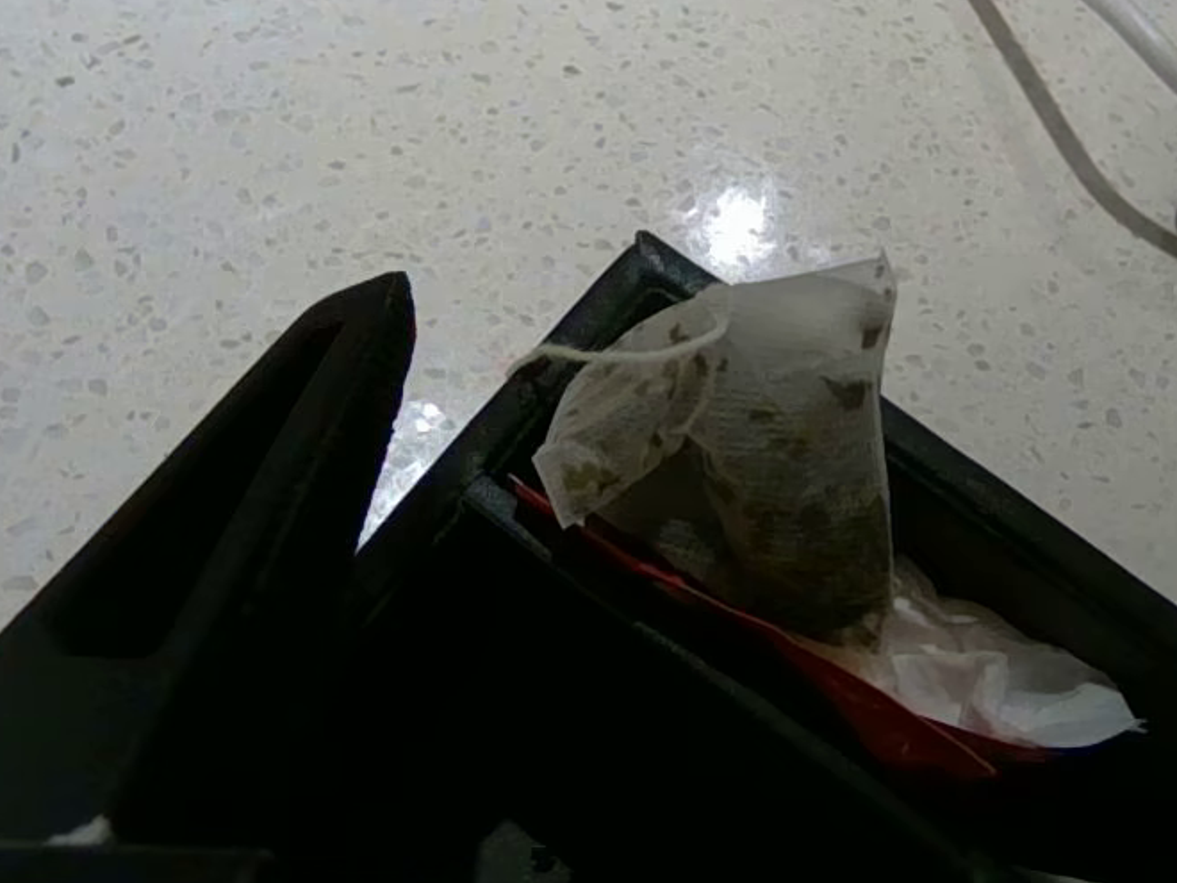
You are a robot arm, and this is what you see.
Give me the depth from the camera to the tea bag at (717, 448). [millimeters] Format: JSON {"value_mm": 127}
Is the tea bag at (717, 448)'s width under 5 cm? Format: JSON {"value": true}
